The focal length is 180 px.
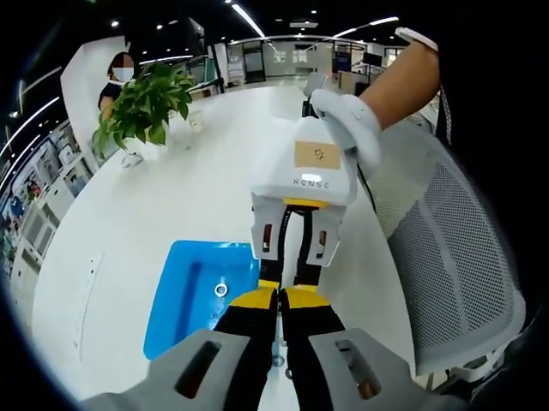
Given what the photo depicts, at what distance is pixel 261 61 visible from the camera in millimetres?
4372

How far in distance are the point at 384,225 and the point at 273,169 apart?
0.34m

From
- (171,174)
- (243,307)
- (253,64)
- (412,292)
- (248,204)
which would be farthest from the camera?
(253,64)

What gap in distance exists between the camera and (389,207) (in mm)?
328

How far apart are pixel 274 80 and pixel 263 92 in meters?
4.81

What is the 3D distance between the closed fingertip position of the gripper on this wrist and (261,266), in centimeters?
5.6

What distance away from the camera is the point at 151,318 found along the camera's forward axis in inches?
5.44

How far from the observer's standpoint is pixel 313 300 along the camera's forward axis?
0.09 metres

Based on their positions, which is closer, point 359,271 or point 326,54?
point 359,271

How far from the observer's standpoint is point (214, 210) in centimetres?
32.6

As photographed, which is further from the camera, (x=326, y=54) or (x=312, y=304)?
(x=326, y=54)

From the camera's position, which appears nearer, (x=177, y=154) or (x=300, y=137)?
(x=300, y=137)

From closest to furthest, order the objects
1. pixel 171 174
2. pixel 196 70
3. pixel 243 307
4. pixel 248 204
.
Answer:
pixel 243 307 < pixel 248 204 < pixel 171 174 < pixel 196 70

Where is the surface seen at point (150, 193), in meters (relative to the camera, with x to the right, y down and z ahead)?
(-0.331, -0.034, 0.384)

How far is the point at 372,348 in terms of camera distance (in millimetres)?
44

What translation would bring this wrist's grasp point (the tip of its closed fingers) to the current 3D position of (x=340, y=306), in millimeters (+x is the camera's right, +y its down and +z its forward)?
(74, 66, 76)

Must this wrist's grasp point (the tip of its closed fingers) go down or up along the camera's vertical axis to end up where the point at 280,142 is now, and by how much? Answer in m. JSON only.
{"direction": "up", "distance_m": 0.095}

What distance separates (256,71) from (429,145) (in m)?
6.23

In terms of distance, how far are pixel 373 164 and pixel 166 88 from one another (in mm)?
582

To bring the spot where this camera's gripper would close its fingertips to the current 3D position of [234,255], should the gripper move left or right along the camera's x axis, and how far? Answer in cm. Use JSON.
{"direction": "left", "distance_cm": 5.9}

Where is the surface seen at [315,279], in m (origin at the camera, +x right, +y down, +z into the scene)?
(0.036, 0.071, 0.164)

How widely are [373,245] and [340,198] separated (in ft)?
0.65

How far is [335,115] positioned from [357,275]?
207mm

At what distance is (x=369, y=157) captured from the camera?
0.321 feet

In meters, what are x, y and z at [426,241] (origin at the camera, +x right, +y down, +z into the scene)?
(0.238, 0.056, 0.215)

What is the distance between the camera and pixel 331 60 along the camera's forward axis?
163.15 inches

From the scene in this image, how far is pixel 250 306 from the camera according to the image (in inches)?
3.23
